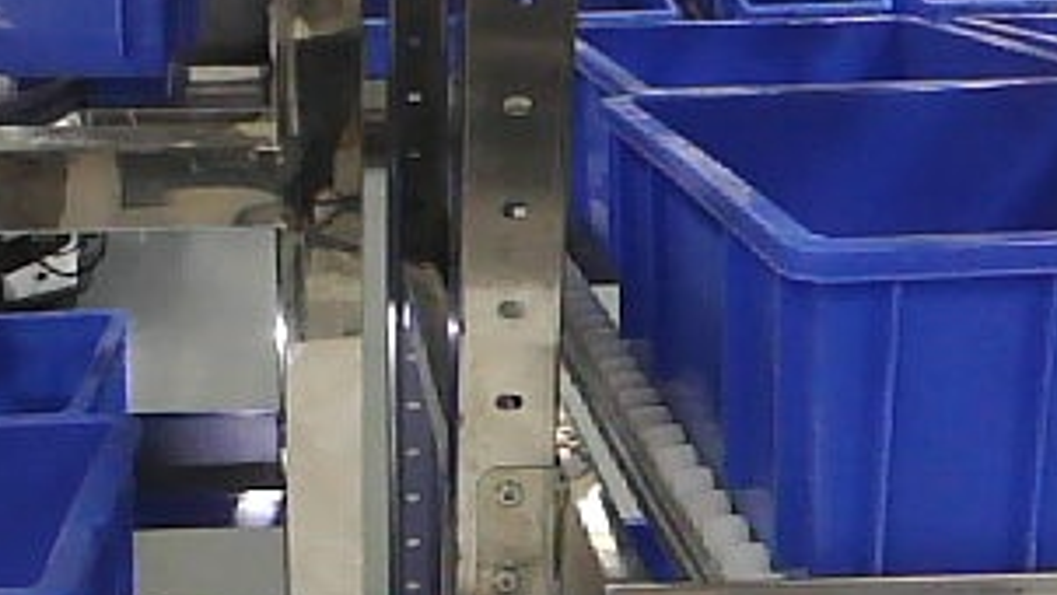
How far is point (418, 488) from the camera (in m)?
1.619
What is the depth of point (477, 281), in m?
0.806
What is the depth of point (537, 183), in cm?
78.3
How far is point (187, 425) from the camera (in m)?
1.615
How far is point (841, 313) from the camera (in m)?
0.712
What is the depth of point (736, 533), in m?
0.851
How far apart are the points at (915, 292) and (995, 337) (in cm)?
4.6
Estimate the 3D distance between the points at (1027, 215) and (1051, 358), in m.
0.473
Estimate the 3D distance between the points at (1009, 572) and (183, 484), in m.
0.995
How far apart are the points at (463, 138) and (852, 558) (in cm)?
25.2
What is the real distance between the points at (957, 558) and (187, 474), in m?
0.982
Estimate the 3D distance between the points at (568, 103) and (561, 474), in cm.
19.0
